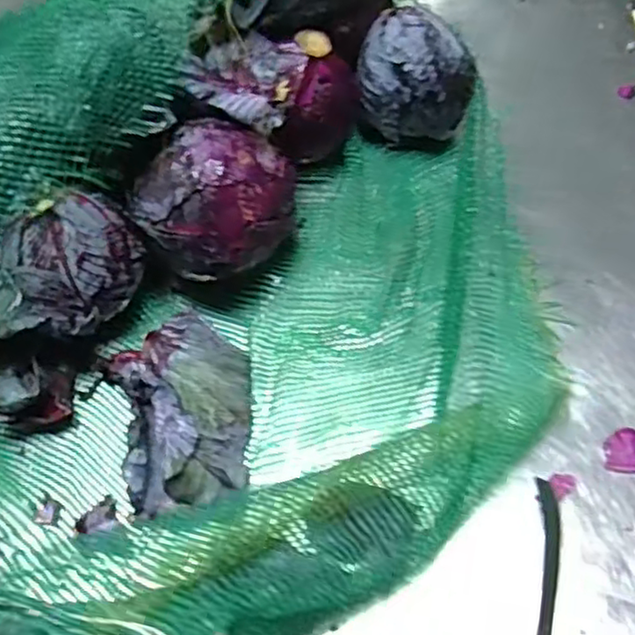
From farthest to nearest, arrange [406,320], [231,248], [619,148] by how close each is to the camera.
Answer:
1. [619,148]
2. [406,320]
3. [231,248]

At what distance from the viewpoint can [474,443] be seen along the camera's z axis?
49.3cm

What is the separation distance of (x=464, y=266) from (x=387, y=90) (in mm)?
172

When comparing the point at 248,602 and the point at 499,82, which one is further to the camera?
the point at 499,82

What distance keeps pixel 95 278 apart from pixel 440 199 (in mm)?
309

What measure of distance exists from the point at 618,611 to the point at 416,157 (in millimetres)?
407

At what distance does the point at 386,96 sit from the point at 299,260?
0.17 meters

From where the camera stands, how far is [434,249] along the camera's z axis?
597 mm

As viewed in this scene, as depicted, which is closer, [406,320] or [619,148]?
[406,320]

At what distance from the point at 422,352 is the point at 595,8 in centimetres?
47.0

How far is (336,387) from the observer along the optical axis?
528 millimetres

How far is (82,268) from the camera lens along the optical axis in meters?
0.50

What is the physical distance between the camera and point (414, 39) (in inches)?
23.02

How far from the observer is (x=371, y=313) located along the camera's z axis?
1.851 feet

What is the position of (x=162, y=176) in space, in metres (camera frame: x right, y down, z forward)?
(-0.115, -0.104, 0.507)

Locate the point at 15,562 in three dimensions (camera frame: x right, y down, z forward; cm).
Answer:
(-21.3, 17.3, 47.7)

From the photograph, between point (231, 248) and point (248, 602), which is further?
point (231, 248)

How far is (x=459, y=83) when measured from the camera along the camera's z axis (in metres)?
0.60

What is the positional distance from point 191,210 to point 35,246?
0.12m

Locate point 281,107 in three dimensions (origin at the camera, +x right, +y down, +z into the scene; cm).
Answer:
(-2.7, -16.0, 52.2)

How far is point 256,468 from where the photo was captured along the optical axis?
19.53 inches

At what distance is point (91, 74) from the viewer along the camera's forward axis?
1.508ft

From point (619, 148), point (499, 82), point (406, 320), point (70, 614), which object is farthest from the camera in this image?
point (499, 82)
